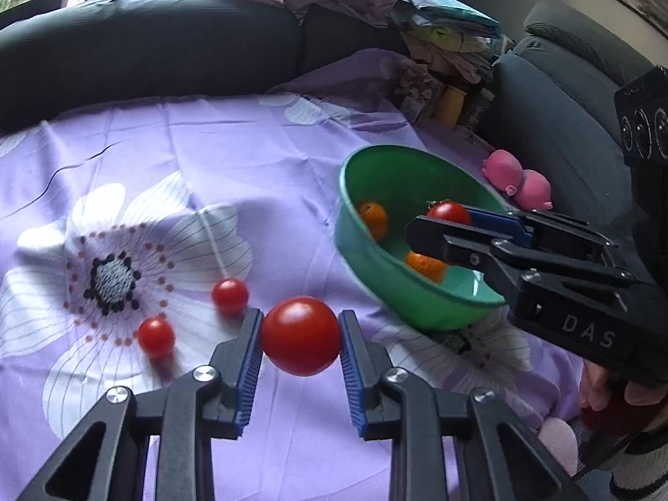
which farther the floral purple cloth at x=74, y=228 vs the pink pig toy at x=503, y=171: pink pig toy
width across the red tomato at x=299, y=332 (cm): 2.9
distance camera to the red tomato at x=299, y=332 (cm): 10.0
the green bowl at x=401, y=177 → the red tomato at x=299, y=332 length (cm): 27.9
